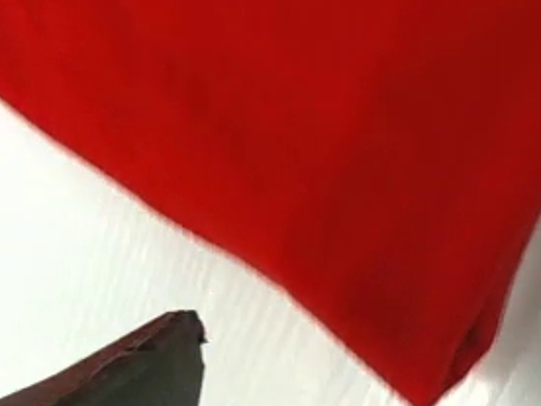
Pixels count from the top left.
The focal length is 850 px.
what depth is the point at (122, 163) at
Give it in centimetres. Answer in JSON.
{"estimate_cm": 23.6}
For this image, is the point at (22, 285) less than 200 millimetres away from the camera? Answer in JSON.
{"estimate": false}
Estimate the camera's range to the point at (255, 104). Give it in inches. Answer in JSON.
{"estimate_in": 8.0}
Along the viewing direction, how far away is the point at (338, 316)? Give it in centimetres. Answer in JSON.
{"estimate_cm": 19.4}
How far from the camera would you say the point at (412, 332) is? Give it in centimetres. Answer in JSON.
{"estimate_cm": 18.3}
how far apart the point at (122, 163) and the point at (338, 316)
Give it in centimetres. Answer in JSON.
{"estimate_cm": 7.7}
